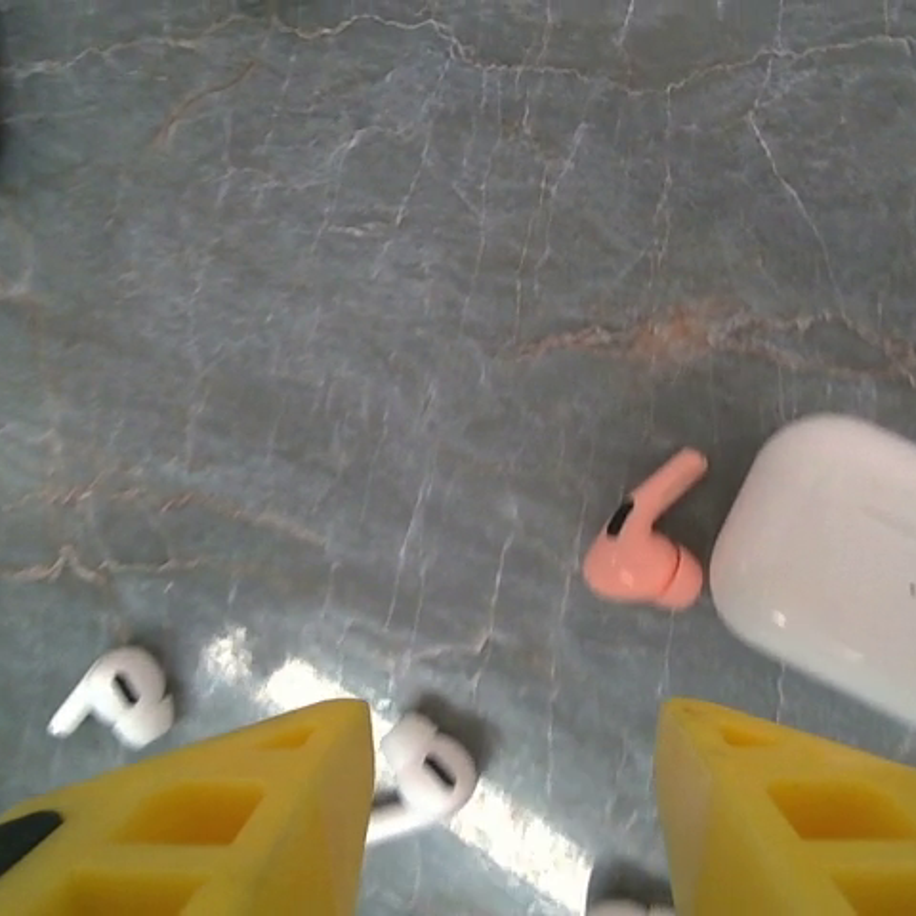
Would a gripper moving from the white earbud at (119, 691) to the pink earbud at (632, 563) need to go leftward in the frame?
no
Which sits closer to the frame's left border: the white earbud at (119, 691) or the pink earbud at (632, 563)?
the white earbud
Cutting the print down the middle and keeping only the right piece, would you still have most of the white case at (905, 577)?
yes
